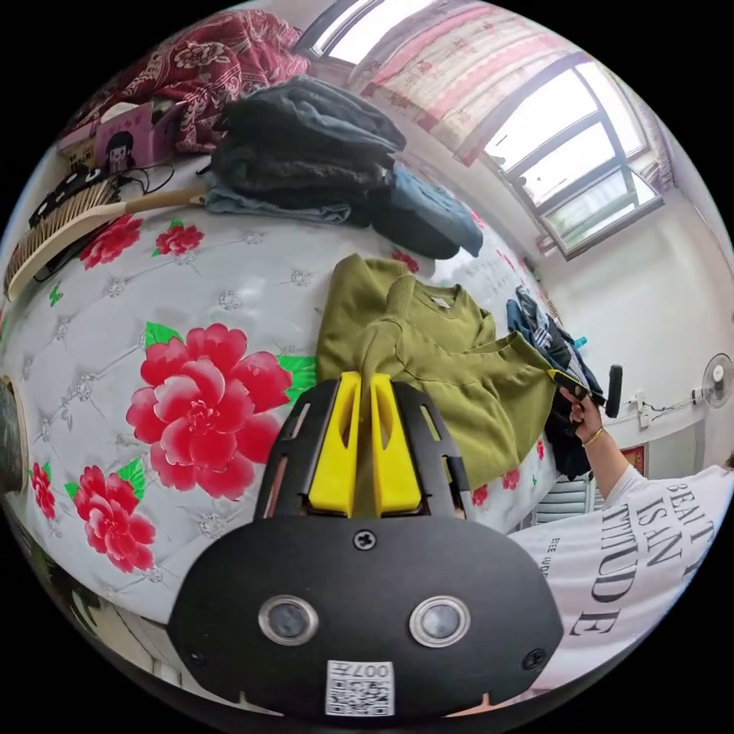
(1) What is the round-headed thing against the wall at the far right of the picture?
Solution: An electric fan.
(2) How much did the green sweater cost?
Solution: Can't tell from the photo.
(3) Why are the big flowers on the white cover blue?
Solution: The big flowers aren't blue; they are red with green leaves.
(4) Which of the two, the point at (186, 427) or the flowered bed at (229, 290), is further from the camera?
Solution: The flowered bed at (229, 290).
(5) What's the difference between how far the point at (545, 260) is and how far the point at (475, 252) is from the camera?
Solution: 55.3 inches.
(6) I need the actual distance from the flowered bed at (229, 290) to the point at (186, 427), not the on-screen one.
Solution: 9.3 inches.
